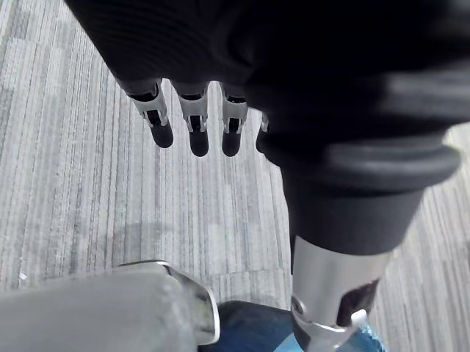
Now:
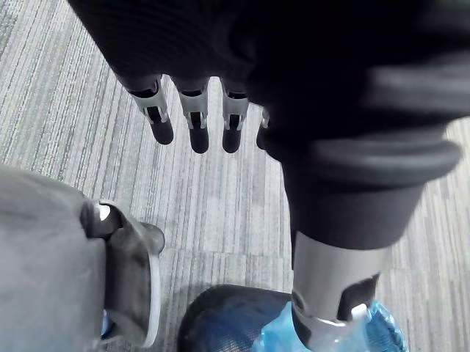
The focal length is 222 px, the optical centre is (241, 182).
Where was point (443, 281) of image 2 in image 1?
[437, 263]
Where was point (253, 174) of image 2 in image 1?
[247, 195]
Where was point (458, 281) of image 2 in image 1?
[451, 260]
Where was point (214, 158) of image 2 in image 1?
[209, 186]
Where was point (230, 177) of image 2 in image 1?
[226, 202]
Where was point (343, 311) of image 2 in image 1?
on the gripper
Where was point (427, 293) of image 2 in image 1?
[421, 277]
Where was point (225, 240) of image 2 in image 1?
[228, 261]
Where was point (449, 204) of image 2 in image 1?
[436, 188]
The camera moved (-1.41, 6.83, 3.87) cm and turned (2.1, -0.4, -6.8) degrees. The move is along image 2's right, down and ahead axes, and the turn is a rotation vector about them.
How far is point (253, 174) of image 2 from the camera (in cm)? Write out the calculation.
Same point in image 1: (247, 195)
Lens distortion: small
With the camera's turn undone = (247, 195) rotated by (-2.1, 0.4, 6.8) degrees = (246, 204)
Disparity in y = 204 - 174 = 30 px
Pixels from centre = 204 - 182 = 22 px
Depth = (focal length × move down - pixels from centre × move ahead) / disparity = (222 × 6.83 - 22 × 3.87) / 30 = (1516.26 - 85.14) / 30 = 1431.12 / 30 = 47.7 cm
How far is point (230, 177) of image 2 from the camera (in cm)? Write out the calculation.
Same point in image 1: (226, 202)
Lens distortion: small
With the camera's turn undone = (226, 202) rotated by (-2.1, 0.4, 6.8) degrees = (225, 208)
Disparity in y = 208 - 177 = 31 px
Pixels from centre = 208 - 182 = 26 px
Depth = (focal length × move down - pixels from centre × move ahead) / disparity = (222 × 6.83 - 26 × 3.87) / 31 = (1516.26 - 100.62) / 31 = 1415.64 / 31 = 45.7 cm
